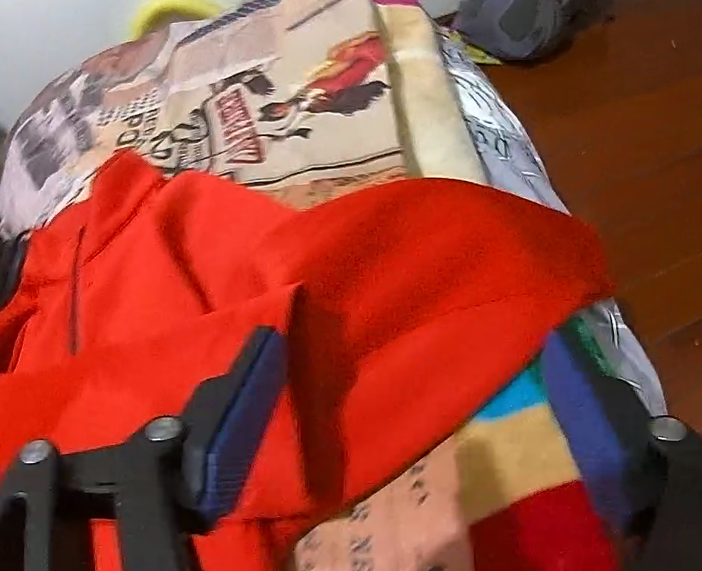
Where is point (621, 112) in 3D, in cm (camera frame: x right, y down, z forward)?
(66.4, -41.2, 95.1)

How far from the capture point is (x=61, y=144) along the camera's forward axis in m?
0.637

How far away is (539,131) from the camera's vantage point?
3.355ft

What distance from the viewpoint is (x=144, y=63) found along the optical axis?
682 millimetres

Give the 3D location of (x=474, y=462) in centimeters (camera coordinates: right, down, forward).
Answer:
(5.3, 8.2, 19.7)

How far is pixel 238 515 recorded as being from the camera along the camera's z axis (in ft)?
0.619

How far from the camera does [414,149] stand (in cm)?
44.2

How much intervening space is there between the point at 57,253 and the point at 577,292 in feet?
1.503

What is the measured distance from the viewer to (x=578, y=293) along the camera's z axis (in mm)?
272

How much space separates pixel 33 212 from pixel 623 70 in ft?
4.570

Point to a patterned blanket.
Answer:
[289, 111]

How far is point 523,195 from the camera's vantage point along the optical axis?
19.32 inches

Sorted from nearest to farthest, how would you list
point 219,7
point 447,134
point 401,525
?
point 401,525 < point 447,134 < point 219,7

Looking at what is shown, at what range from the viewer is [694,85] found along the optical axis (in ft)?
2.939

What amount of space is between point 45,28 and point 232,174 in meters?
1.438

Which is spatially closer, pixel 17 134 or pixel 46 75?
pixel 17 134

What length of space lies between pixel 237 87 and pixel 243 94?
0.090 feet

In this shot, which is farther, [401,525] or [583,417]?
[401,525]
